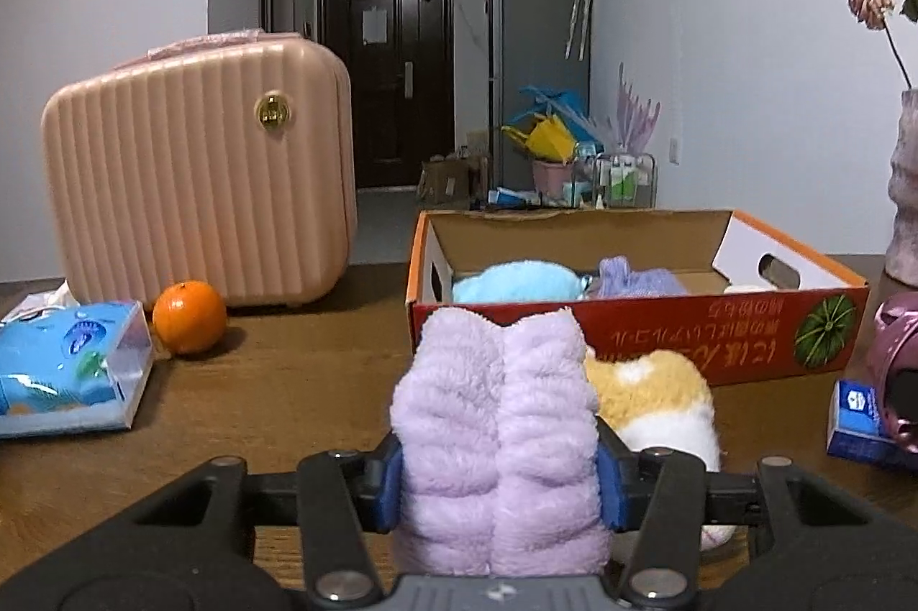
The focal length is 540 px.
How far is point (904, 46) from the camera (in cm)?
69.1
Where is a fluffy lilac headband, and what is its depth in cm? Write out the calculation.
Position in the image: (498, 435)
Endpoints: (402, 446), (597, 439)
Apparent span = sqrt((597 - 402)**2 + (446 - 439)**2) = 195 px
True span ~ 4.7 cm
Distance from the camera = focal length * true span / apparent span = 540 * 4.7 / 195 = 13.0 cm
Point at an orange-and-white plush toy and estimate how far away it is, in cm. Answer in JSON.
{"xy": [657, 399], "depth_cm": 24.2}
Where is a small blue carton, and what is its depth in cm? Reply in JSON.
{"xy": [859, 417], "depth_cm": 25.9}
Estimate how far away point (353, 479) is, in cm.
10.6
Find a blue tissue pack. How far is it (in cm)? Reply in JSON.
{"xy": [52, 370], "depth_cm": 25.5}
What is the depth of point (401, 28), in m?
4.18
